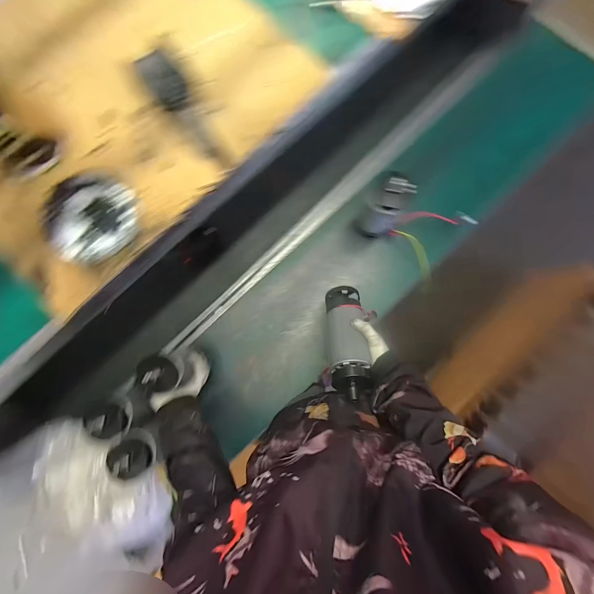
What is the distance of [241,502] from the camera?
0.937ft

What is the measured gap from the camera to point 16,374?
1.254ft

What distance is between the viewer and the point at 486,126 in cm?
63.4

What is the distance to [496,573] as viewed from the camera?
0.157m

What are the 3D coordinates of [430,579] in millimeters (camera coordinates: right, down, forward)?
(92, 193, 189)

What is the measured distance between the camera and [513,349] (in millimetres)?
1060

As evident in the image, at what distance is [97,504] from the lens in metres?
0.574

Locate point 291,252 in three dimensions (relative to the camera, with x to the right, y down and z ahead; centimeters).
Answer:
(-1.4, -12.4, 76.4)

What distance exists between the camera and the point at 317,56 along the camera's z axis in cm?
40.2

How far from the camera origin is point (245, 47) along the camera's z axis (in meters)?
0.383

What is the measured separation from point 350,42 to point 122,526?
1.011 meters

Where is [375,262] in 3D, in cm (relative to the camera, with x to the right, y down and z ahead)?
(22.7, -10.1, 79.8)

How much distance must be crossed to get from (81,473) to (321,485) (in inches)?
27.62

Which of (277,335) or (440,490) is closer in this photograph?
(440,490)

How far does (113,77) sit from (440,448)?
689 millimetres

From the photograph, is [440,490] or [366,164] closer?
[440,490]

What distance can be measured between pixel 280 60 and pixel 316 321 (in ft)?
1.823

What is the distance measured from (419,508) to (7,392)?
561mm

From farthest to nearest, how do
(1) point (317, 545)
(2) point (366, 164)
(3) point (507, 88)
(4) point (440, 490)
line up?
(2) point (366, 164), (3) point (507, 88), (4) point (440, 490), (1) point (317, 545)

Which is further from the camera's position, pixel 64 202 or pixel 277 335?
pixel 277 335

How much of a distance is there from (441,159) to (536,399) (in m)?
0.917

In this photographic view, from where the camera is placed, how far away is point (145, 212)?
36.0cm

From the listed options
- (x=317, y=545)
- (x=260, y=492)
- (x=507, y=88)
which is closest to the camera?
(x=317, y=545)
